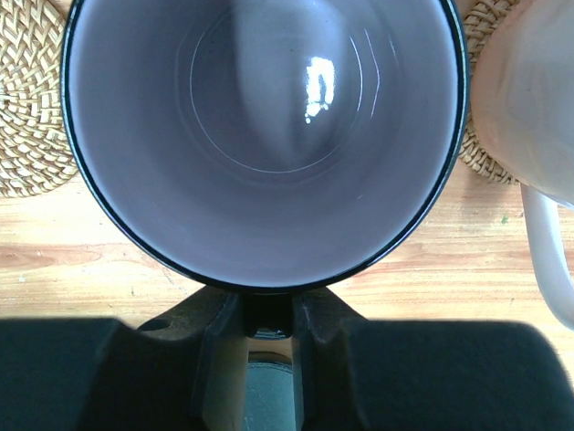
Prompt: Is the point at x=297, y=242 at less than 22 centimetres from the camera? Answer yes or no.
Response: Yes

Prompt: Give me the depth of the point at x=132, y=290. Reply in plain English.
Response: 20.8 centimetres.

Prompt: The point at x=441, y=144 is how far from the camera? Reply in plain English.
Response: It's about 8.3 centimetres away.

